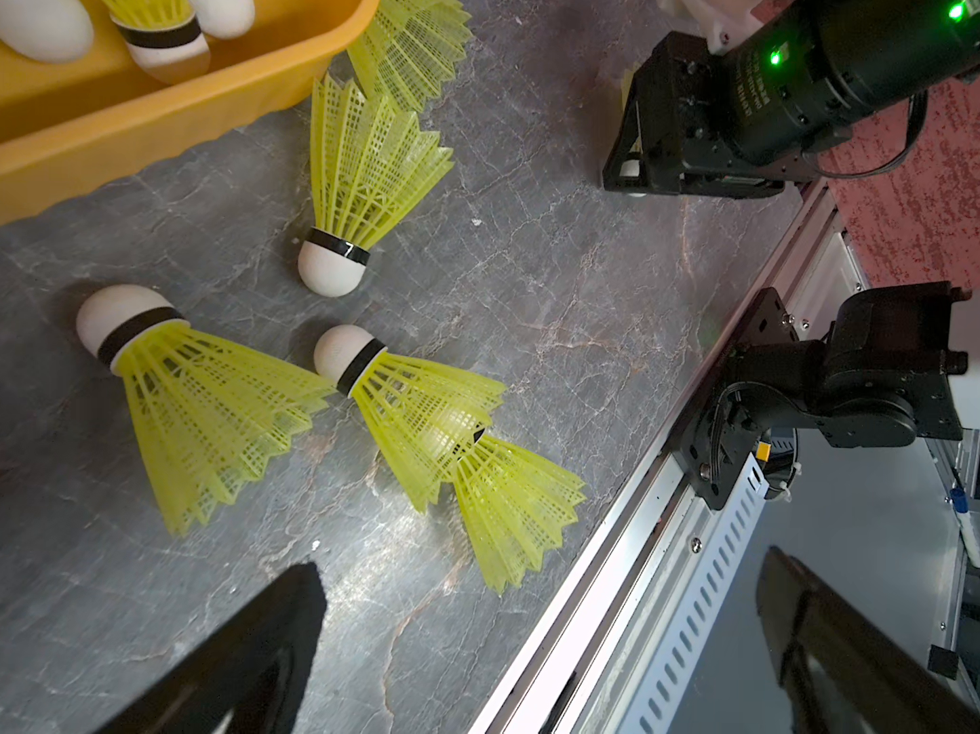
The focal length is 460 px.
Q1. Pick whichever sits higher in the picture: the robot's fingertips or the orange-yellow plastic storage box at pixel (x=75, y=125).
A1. In the picture, the orange-yellow plastic storage box at pixel (x=75, y=125) appears higher than the robot's fingertips.

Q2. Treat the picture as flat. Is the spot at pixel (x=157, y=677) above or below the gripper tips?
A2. The spot at pixel (x=157, y=677) appears below the gripper tips in the picture.

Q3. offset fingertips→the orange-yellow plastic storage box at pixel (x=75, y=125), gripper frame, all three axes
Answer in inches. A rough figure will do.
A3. Move 5 inches left, 3 inches up and 3 inches forward.

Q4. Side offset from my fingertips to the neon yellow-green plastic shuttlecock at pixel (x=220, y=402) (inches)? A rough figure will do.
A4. Roughly 4 inches left.

